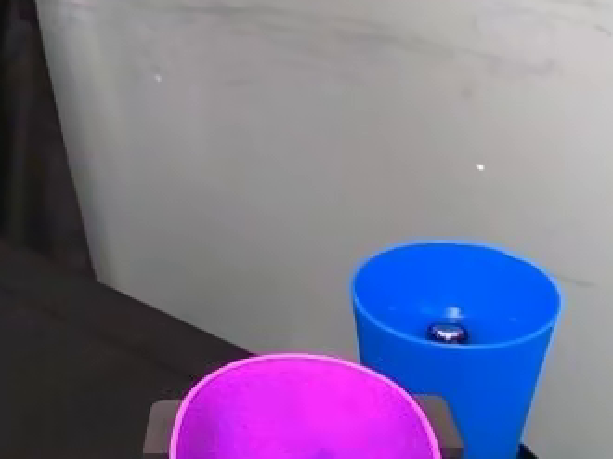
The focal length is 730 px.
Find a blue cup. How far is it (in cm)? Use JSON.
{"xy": [420, 290], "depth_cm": 25.7}
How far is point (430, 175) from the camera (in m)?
0.70
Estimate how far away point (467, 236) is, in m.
0.70
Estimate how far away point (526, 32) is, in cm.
59.7
